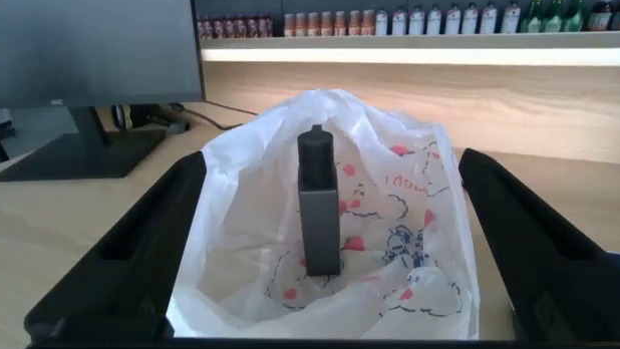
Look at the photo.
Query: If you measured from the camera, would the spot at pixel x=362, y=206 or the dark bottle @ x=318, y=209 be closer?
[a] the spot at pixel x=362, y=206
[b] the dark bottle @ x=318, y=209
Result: b
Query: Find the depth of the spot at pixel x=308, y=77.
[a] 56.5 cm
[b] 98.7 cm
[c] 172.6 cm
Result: a
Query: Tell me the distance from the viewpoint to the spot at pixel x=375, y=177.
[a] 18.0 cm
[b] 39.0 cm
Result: b
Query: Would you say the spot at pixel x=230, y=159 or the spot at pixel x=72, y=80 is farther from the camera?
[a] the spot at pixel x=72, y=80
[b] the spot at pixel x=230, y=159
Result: a
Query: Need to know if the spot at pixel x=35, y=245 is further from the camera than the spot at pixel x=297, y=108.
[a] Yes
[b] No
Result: a
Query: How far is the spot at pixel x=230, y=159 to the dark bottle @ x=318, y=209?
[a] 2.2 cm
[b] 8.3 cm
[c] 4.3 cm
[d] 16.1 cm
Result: b
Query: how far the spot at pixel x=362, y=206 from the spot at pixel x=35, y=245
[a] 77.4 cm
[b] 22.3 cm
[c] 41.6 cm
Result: c
